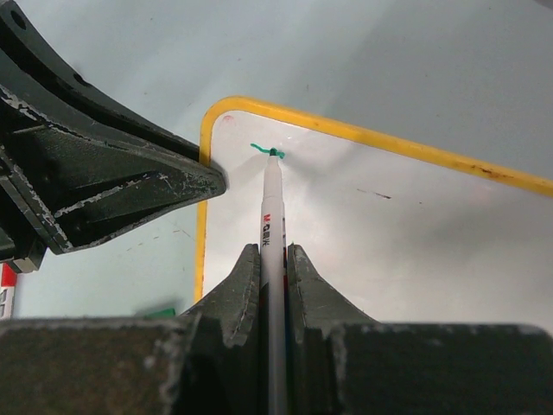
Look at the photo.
(1) How much distance separates the camera from the spot at pixel (230, 38) in inches? Just the number.
Solution: 15.0
(2) So how much further back is the spot at pixel (516, 86) than the spot at pixel (16, 86), then in inches? Just the number.
Solution: 8.4
(3) Along the viewing direction, how far away is the spot at pixel (190, 285) in inches? Just the number.
Solution: 13.0
(4) Depth of the spot at pixel (377, 63) from the viewer in inches? Just the number.
Solution: 14.4
(5) please estimate depth for the spot at pixel (128, 291)
Give it in inches. Just the number.
Solution: 13.0
(6) How far back from the lens is the spot at pixel (380, 177) in inches? Just the number.
Solution: 6.8
